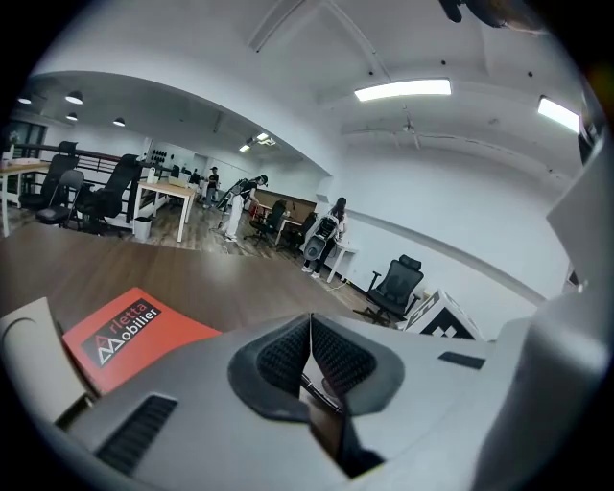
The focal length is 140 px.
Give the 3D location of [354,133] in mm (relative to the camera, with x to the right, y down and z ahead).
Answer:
(994, -2368, 2576)

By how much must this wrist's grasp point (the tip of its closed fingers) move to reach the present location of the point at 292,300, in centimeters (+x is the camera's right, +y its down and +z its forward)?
(-5.7, 12.3, 31.9)

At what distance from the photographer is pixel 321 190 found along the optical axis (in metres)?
3.26

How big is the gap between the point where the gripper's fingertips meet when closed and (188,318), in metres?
0.23

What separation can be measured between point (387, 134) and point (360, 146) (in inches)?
30.96

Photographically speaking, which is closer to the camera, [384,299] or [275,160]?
[384,299]

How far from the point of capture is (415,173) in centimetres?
206.6

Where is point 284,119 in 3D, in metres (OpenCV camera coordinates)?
(-0.405, -2.143, 2.008)

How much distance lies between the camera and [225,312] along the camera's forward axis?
10.97 inches

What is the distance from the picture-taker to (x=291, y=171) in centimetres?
449.6

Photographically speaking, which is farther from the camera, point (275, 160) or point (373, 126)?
point (275, 160)

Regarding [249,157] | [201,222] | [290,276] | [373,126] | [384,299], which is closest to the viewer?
[290,276]

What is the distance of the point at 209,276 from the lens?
0.37 m

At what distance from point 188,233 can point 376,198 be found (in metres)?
3.52

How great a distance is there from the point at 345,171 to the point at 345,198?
699 mm

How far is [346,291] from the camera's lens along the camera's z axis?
2.46m

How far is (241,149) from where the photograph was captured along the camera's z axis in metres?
4.10

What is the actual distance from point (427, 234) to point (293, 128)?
2904 millimetres

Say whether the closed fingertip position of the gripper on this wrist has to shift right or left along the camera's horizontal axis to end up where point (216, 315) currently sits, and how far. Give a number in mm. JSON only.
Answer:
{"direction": "left", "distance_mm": 201}

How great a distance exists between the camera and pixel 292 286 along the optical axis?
0.52 meters

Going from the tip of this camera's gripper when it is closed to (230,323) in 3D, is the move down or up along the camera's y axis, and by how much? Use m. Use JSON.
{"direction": "down", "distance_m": 0.112}

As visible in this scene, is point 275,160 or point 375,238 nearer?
point 375,238

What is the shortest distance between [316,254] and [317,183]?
222.1 cm

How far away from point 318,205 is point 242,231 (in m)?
2.08

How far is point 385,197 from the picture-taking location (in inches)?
95.88

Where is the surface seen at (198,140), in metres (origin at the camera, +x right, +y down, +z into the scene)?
(-3.469, -3.277, 3.311)

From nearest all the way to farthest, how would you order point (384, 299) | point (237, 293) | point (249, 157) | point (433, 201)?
1. point (237, 293)
2. point (384, 299)
3. point (433, 201)
4. point (249, 157)
